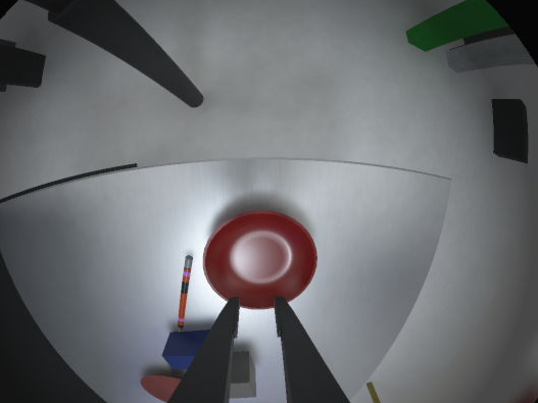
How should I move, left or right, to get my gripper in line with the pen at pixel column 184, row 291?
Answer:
left
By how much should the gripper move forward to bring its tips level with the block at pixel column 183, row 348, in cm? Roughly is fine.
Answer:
5 centimeters
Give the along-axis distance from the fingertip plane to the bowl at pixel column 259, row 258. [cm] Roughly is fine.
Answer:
8 centimeters
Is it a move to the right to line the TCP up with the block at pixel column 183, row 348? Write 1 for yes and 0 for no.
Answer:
0
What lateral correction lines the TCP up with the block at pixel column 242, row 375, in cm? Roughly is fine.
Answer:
2 centimeters to the left
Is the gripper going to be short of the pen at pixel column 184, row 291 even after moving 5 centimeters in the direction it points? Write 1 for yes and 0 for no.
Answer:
1
